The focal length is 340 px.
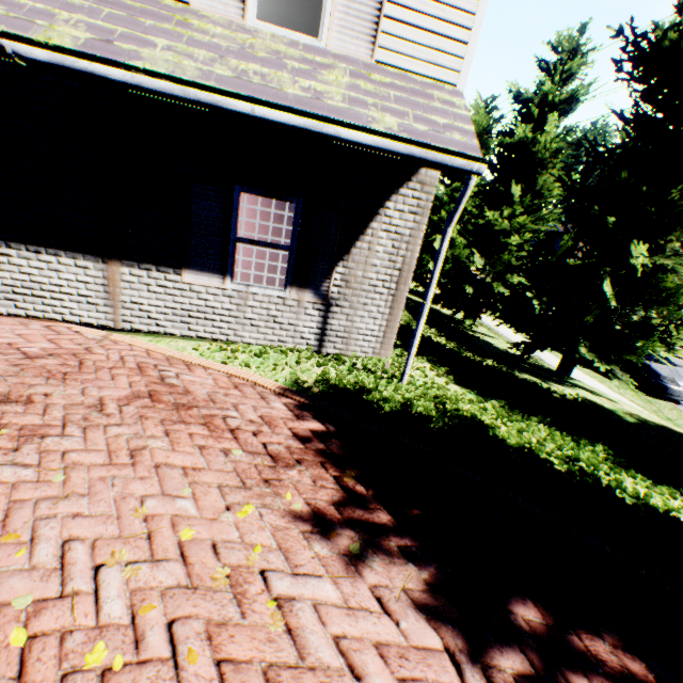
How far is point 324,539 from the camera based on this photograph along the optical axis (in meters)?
2.64

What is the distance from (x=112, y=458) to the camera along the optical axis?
3074 mm

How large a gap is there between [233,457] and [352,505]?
4.07ft

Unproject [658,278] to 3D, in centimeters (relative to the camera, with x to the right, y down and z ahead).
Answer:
(721, -144, 775)

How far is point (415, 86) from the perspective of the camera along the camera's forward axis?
4750 mm

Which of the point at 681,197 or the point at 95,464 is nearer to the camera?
the point at 95,464

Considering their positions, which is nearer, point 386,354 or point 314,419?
point 314,419

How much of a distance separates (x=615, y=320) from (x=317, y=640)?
390 inches

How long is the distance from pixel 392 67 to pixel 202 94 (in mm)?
2864

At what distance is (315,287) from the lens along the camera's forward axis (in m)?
5.87

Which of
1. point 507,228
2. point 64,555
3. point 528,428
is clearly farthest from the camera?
point 507,228

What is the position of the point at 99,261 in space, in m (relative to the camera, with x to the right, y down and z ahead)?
(-3.74, -1.23, 5.28)

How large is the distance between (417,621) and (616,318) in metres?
9.34

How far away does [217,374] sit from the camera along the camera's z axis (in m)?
4.86

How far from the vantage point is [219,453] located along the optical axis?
3.35 meters

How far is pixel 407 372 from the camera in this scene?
548 cm

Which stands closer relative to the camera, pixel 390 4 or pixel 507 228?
pixel 390 4

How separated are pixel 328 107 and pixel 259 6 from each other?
7373 mm

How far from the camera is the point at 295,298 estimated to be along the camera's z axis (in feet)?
19.3

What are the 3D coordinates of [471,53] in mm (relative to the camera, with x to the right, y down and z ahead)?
(1855, -4116, 4887)

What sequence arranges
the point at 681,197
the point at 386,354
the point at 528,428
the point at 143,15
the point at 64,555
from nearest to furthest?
the point at 64,555 < the point at 143,15 < the point at 528,428 < the point at 386,354 < the point at 681,197

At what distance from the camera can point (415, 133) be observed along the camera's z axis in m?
4.16

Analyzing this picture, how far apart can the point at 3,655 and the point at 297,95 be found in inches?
200
